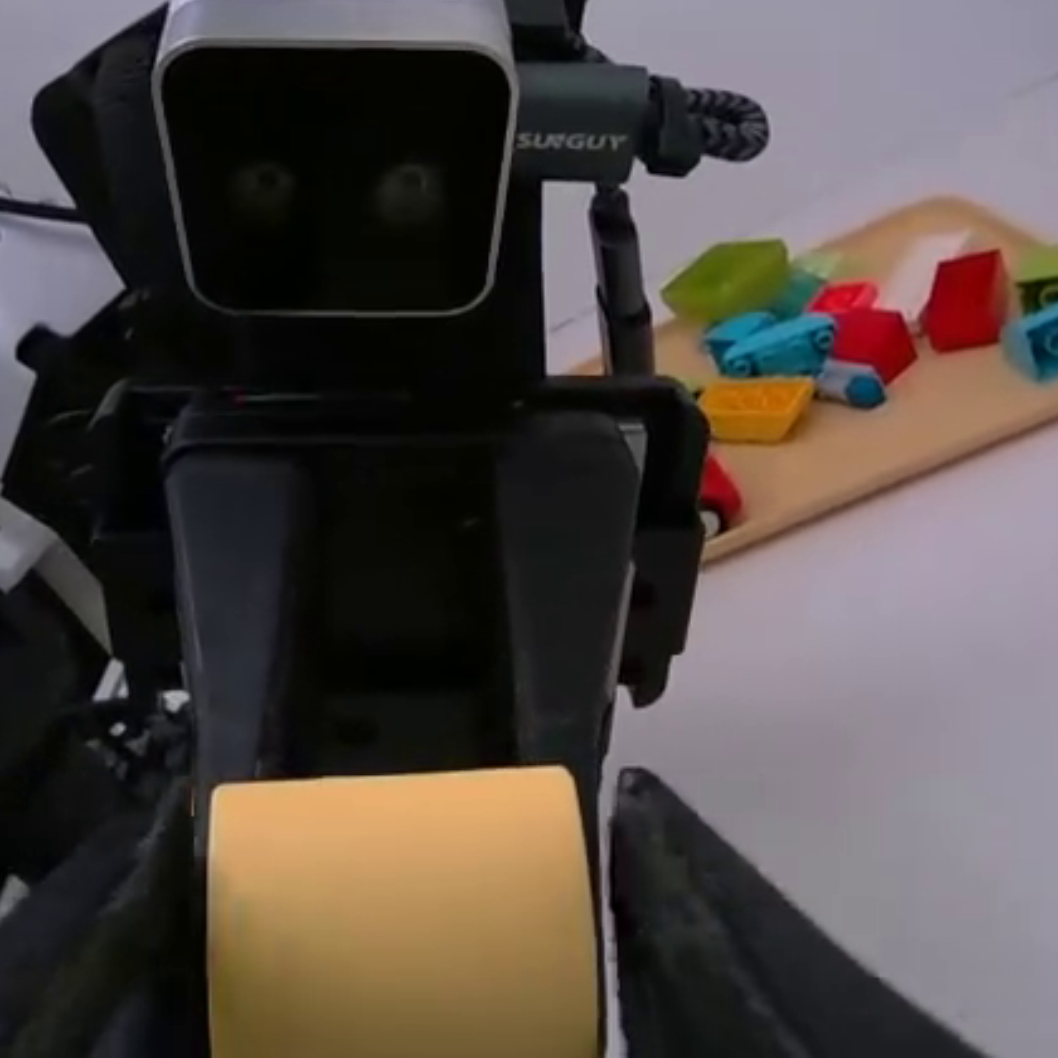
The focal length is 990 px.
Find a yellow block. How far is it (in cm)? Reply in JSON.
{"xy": [391, 918], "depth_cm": 8.2}
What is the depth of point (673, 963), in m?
0.071
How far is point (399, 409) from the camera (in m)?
0.158
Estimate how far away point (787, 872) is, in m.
0.345
